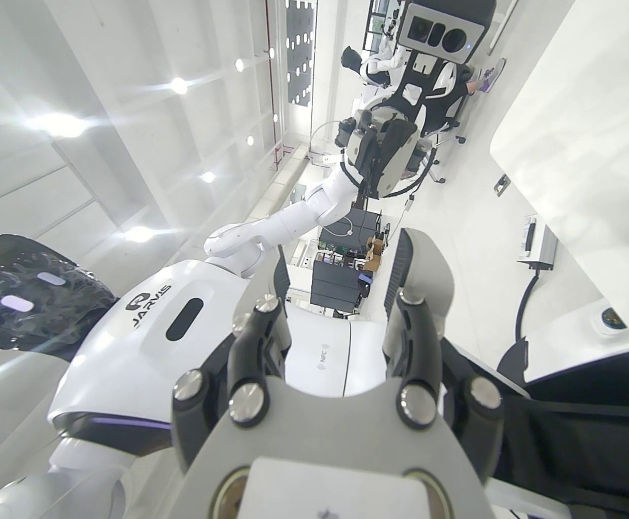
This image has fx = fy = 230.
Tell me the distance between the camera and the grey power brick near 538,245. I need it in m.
approximately 0.98m
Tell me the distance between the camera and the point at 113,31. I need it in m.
approximately 3.43m
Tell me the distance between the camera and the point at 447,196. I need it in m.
approximately 2.20m
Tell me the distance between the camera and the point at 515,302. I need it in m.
approximately 1.14m
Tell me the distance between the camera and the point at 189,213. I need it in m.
approximately 5.45m
